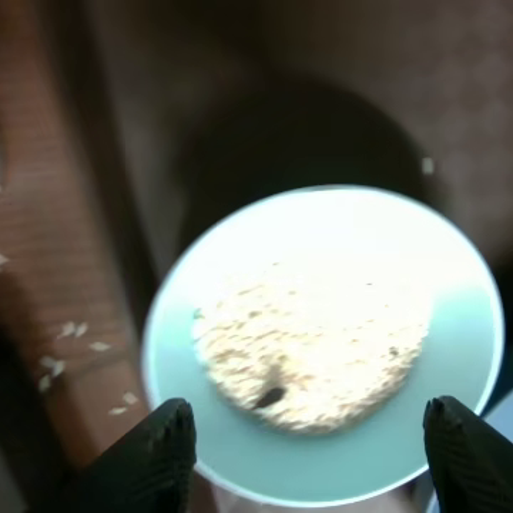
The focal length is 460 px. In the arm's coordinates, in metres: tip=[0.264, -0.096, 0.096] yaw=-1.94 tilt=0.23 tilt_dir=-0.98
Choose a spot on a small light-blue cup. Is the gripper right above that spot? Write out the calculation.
Small light-blue cup: pixel (322, 328)
Spot straight below the gripper: (278, 286)
Gap right in the image ≈ 0.018 m
Gap up in the image ≈ -0.018 m
Image right, in the arm's axes = (cos(yaw), sin(yaw)) = (cos(-1.94), sin(-1.94)) = (-0.361, -0.933)
Image up, in the arm's axes = (-sin(yaw), cos(yaw)) = (0.933, -0.361)
Move = gap right × image right + gap up × image up = 0.018 × (-0.361, -0.933) + (-0.018) × (0.933, -0.361) = (-0.023, -0.010) m
New position = tip + move = (0.264, -0.096) + (-0.023, -0.010) = (0.241, -0.106) m
Length of the move = √((-0.023)² + (-0.010)²) = 0.025 m
Lined up (within 0.02 m)? 0.025 ≥ 0.02, so no
